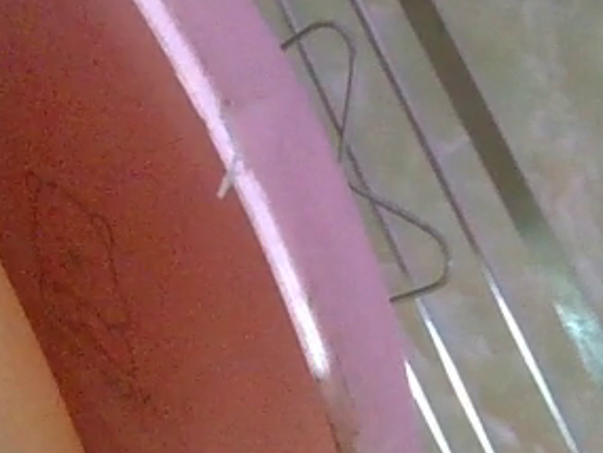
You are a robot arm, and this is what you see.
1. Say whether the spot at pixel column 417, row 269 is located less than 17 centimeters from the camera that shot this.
No.
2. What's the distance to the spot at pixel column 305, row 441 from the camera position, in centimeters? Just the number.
11.0
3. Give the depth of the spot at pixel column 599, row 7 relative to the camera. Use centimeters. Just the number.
38.7
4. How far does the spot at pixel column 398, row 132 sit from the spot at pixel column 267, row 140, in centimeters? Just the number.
26.3
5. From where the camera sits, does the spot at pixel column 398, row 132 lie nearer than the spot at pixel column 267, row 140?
No.
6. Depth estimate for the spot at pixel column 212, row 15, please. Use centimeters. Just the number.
7.7
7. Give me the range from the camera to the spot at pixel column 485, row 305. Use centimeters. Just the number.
33.2
